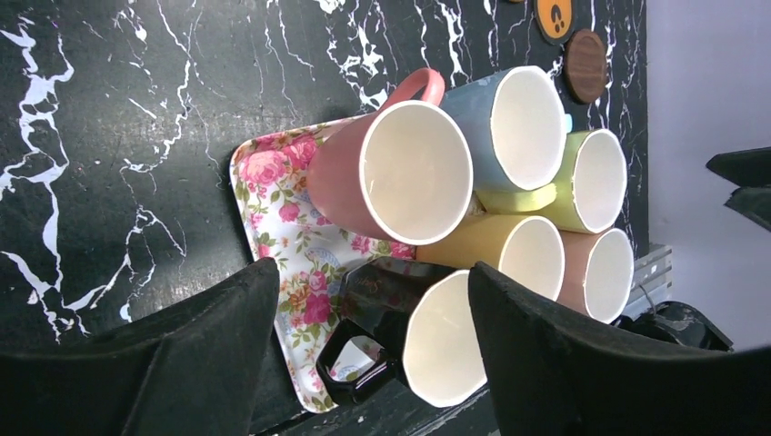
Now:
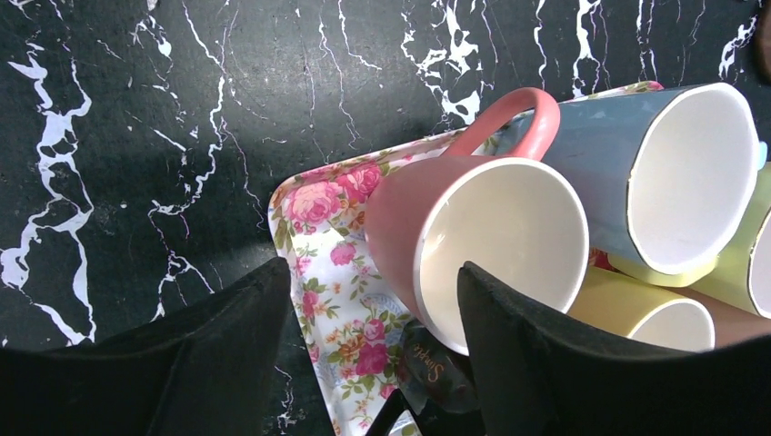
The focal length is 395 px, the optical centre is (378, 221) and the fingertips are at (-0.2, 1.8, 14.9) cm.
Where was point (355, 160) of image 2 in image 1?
[298, 130]
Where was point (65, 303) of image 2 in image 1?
[33, 252]
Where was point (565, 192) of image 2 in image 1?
[452, 128]
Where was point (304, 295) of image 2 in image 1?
[258, 248]
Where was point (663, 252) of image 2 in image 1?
[519, 174]
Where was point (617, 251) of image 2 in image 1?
[490, 175]
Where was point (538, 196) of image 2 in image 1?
[436, 136]
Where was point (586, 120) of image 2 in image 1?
[459, 95]
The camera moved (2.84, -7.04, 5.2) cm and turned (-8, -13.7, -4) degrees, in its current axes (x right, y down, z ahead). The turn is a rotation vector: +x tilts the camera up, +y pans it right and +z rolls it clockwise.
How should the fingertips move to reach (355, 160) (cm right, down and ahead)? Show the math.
In image 1: (298, 130)
Lens distortion: small
With the camera's turn undone = (298, 130) rotated by (8, 13.7, 4) degrees = (401, 69)
Disparity in y = 69 - 160 = -91 px
Pixels from centre = 69 - 221 = -152 px
Depth = (focal length * move down - pixels from centre * move ahead) / disparity = (395 * (-7.04) - (-152) * 5.2) / (-91) = (-2780.8 - (-790.4)) / (-91) = -1990.4 / (-91) = 21.9 cm
Right of the camera = (x - centre x) * depth / focal length = (355 - 378) * 21.9 / 395 = -1.3 cm
Down from the camera = (y - centre y) * depth / focal length = (160 - 221) * 21.9 / 395 = -3.4 cm
Offset = (right, down, depth) - fingertips = (-1.3, -3.4, 21.9) - (-0.2, 1.8, 14.9) = (-1.1, -5.2, 7.0) cm
If I closed now, would that point be between the fingertips? no
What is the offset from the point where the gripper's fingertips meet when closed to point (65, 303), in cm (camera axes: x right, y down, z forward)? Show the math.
In image 1: (33, 252)
Lens distortion: small
With the camera's turn undone = (33, 252) rotated by (8, 13.7, 4) degrees = (173, 178)
Disparity in y = 178 - 303 = -125 px
Pixels from centre = 178 - 221 = -43 px
Depth = (focal length * move down - pixels from centre * move ahead) / disparity = (395 * (-7.04) - (-43) * 5.2) / (-125) = (-2780.8 - (-223.6)) / (-125) = -2557.2 / (-125) = 20.5 cm
Right of the camera ~ -16.6 cm
Down from the camera ~ 4.3 cm
Offset = (right, down, depth) - fingertips = (-16.6, 4.3, 20.5) - (-0.2, 1.8, 14.9) = (-16.4, 2.5, 5.6) cm
If I closed now, would that point be between the fingertips? no
